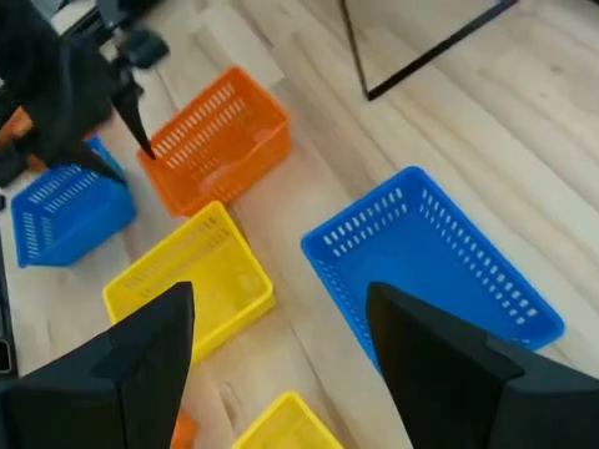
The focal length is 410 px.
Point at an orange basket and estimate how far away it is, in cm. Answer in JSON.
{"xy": [221, 144], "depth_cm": 48.9}
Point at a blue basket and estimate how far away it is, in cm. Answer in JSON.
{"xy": [74, 206], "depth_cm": 55.8}
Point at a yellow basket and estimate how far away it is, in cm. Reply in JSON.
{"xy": [202, 255], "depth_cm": 43.0}
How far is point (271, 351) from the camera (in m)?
0.38
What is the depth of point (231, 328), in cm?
35.8
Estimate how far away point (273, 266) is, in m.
0.41
